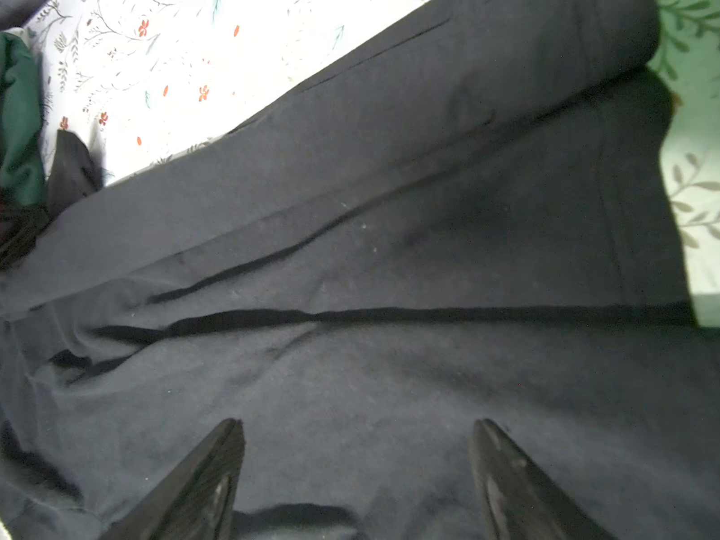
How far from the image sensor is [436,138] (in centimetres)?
15.8

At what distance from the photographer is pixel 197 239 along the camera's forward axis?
22.5 cm

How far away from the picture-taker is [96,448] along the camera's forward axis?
0.935 feet

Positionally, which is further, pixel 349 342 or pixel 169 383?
pixel 169 383

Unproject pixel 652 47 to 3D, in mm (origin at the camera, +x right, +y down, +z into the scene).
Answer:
(126, -90, 129)

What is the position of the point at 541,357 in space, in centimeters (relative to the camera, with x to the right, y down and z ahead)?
(8.5, 3.8, 14.3)

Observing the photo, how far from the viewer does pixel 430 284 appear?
163mm

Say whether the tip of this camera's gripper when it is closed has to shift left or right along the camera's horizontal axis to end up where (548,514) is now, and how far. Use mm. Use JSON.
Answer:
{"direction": "right", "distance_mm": 38}

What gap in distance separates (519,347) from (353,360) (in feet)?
0.283

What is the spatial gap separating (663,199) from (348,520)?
21.9 centimetres

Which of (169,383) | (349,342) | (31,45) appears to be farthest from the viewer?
(31,45)

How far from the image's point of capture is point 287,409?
0.633 ft

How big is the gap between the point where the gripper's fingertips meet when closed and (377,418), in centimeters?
8.0

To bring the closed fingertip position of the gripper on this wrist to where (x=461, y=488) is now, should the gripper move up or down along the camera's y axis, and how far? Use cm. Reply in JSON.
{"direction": "down", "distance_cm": 5.4}

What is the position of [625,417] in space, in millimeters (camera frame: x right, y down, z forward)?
(112, 58, 129)

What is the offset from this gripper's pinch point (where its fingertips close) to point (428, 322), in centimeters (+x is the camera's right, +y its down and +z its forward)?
(3.8, -2.2, 6.7)

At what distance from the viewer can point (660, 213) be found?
0.129 m

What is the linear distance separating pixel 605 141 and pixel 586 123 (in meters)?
0.011

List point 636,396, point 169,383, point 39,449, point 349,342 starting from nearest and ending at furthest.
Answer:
point 636,396 → point 349,342 → point 169,383 → point 39,449

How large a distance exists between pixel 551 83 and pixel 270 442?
243mm

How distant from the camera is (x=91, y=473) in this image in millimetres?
289

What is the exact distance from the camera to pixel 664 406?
0.125 meters

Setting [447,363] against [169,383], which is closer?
[447,363]

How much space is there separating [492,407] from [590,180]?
11.0 centimetres

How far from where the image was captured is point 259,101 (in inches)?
8.52

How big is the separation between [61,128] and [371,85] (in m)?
0.372
